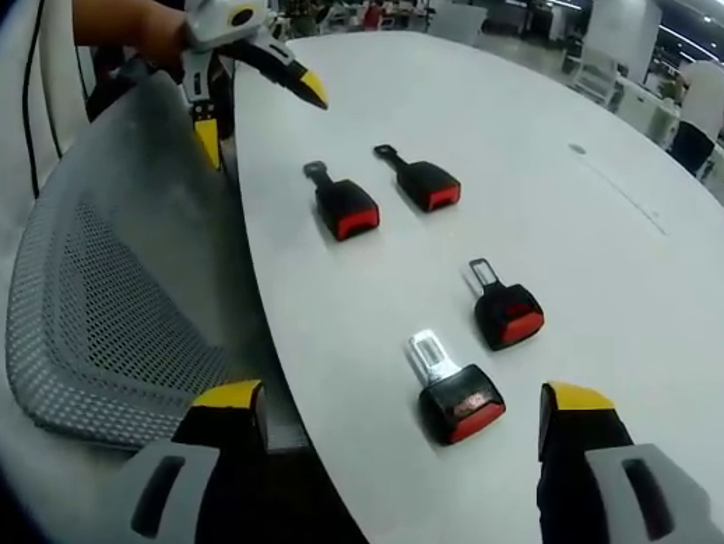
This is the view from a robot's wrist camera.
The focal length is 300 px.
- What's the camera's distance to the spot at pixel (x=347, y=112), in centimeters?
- Maybe 54 centimetres.
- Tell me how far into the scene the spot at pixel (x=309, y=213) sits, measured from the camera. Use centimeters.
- I'd estimate 35 centimetres.
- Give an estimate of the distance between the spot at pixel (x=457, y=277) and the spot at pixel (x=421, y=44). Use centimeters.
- 136 centimetres
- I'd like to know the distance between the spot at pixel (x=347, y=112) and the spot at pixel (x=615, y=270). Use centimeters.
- Around 55 centimetres.
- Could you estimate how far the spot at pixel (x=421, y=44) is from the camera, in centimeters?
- It's 108 centimetres away.
